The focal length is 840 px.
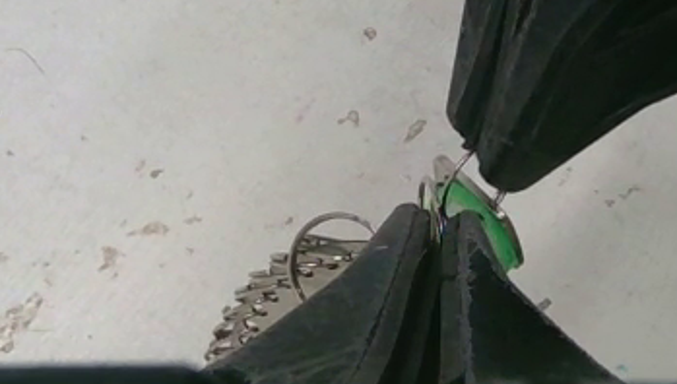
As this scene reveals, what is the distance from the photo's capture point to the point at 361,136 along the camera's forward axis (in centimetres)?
30.8

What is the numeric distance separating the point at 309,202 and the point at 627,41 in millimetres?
191

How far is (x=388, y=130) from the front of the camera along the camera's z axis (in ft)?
1.011

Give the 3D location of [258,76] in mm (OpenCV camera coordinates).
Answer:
(-28, -43, 319)

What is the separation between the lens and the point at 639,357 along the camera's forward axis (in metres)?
0.273

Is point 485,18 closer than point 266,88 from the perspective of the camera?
Yes

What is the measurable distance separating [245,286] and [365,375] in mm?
214

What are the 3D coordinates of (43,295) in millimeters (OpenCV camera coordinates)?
(-94, 33, 292)

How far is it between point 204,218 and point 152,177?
0.96 inches

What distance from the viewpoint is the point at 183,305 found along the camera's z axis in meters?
0.288

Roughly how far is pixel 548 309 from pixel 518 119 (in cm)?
16.8

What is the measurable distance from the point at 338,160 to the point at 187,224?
56mm

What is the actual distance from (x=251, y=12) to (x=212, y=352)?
130mm

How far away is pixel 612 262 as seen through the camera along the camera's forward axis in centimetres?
28.5

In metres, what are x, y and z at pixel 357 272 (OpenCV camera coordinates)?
(0.003, 0.010, 0.109)

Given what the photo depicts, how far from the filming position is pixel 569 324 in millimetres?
278

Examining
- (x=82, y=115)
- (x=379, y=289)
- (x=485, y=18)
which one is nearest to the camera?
(x=379, y=289)

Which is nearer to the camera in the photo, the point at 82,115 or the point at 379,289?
the point at 379,289

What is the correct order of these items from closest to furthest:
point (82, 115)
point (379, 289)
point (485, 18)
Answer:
point (379, 289), point (485, 18), point (82, 115)

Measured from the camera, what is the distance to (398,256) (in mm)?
116

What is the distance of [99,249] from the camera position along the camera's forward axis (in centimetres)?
29.7

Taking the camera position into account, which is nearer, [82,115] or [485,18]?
[485,18]

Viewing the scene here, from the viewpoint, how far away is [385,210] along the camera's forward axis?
0.297m
